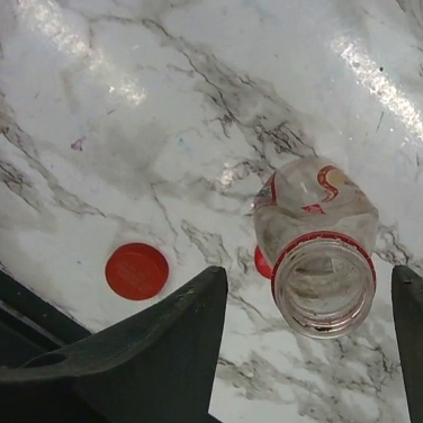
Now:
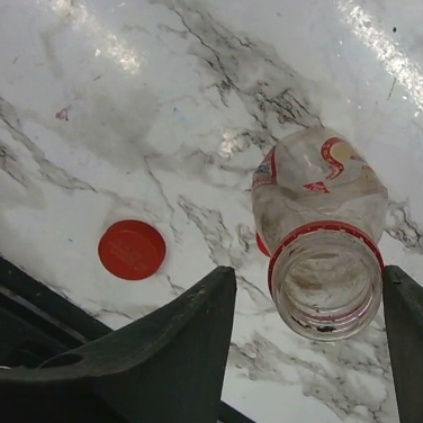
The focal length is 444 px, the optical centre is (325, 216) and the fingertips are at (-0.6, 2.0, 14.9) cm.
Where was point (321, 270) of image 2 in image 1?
[317, 285]
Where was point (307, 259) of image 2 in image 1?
[305, 272]
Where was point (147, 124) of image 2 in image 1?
[155, 154]
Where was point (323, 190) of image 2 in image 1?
[319, 211]
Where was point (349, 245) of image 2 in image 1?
[344, 253]
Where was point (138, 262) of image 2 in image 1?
[143, 283]
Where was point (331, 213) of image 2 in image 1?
[327, 227]
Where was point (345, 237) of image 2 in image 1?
[341, 245]
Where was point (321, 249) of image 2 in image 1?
[319, 255]
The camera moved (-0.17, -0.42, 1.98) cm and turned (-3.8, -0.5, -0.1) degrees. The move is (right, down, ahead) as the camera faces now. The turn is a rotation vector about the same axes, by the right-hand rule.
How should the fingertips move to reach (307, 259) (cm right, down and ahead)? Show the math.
In image 1: (305, 272)
Lens distortion: small
Corrected for the turn = (305, 272) rotated by (3.8, 0.5, 0.1) degrees = (309, 242)
Parallax in y = 242 - 259 = -17 px
Pixels from centre = 242 - 216 = 26 px
Depth = (focal length * move down - pixels from centre * move ahead) / parallax = (444 * (-0.42) - 26 * 1.98) / (-17) = (-186.48 - 51.48) / (-17) = -237.96 / (-17) = 14.0 cm
Right of the camera = (x - centre x) * depth / focal length = (307 - 325) * 14.0 / 444 = -0.6 cm
Down from the camera = (y - centre y) * depth / focal length = (259 - 216) * 14.0 / 444 = 1.4 cm
From the fingertips = (right, down, depth) - fingertips = (-0.6, 1.4, 14.0) - (-0.6, 2.0, 14.9) = (0.0, -0.6, -0.9) cm
Is that point where the fingertips would close? maybe
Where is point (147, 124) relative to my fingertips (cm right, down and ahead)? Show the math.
In image 1: (155, 154)
Lens distortion: small, but there's too little parallax to triangulate reliably
Depth by eye ≈ 25.9 cm
Right of the camera = (x - centre x) * depth / focal length = (147 - 325) * 25.9 / 444 = -10.4 cm
Down from the camera = (y - centre y) * depth / focal length = (124 - 216) * 25.9 / 444 = -5.4 cm
From the fingertips = (right, down, depth) - fingertips = (-10.4, -5.4, 25.9) - (-0.6, 2.0, 14.9) = (-9.8, -7.4, 11.0) cm
Is that point where the fingertips would close? no
